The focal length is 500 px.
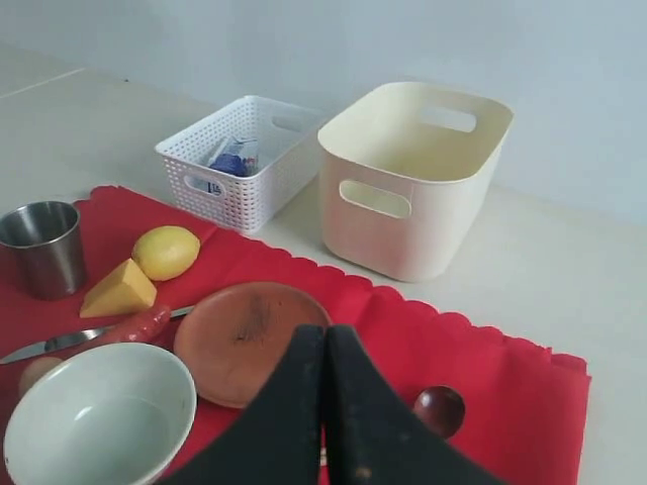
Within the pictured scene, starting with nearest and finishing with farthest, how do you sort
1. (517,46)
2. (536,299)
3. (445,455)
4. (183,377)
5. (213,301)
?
(445,455) < (183,377) < (213,301) < (536,299) < (517,46)

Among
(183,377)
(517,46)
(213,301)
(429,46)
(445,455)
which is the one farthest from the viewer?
(429,46)

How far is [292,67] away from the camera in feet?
2.656

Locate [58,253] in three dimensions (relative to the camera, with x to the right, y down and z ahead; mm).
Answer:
(-256, 30, 489)

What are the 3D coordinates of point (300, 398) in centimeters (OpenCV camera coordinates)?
(-0.3, 2.9, 8.3)

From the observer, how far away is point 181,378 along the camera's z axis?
393 millimetres

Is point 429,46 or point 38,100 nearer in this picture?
point 429,46

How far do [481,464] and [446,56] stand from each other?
50.1 cm

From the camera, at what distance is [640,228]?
0.660 m

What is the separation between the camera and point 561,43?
596mm

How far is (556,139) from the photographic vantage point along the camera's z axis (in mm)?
658

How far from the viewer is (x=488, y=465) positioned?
1.283 ft

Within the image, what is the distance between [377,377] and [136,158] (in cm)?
75.7

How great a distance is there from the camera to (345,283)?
0.551 meters

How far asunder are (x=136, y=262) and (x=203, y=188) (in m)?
0.131

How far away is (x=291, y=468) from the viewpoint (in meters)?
0.063

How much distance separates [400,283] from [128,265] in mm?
289

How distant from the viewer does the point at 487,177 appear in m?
0.575

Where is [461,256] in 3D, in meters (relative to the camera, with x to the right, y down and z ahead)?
(0.169, 0.040, 0.601)

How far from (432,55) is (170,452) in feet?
1.875

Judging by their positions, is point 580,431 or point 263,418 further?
point 580,431

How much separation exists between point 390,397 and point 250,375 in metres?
0.387

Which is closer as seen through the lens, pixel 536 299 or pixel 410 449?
pixel 410 449
